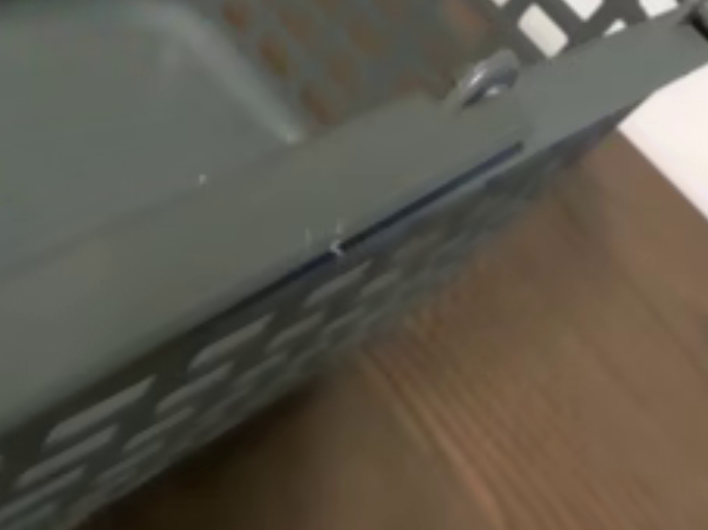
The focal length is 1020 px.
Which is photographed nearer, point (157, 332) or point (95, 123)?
point (157, 332)

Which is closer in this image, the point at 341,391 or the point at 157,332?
the point at 157,332

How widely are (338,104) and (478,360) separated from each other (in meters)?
0.151

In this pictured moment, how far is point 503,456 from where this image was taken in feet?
1.636

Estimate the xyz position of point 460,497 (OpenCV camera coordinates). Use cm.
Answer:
(4.9, 10.8, 47.2)

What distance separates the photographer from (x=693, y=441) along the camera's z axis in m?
0.568

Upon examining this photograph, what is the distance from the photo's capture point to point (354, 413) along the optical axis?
47.3 cm

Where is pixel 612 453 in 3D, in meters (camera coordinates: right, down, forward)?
(0.137, 0.100, 0.534)

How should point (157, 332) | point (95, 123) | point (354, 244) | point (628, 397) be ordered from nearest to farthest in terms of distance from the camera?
point (157, 332) → point (354, 244) → point (95, 123) → point (628, 397)

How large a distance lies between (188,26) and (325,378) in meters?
0.196

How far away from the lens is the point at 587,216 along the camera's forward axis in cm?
65.7

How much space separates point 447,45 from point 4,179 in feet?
0.649

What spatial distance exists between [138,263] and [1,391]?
0.024m

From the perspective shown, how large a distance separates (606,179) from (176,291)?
60.1 centimetres

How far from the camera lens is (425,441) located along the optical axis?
0.483m

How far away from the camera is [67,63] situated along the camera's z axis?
18.93 inches

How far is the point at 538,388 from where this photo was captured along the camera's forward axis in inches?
21.17

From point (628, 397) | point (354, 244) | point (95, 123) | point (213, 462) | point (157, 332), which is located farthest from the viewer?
point (628, 397)

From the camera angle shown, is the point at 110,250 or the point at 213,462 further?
the point at 213,462

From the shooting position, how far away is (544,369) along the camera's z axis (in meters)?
0.549

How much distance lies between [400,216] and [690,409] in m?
0.478

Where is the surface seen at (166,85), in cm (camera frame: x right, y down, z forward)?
(-9.2, -8.9, 50.3)

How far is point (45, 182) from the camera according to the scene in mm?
437
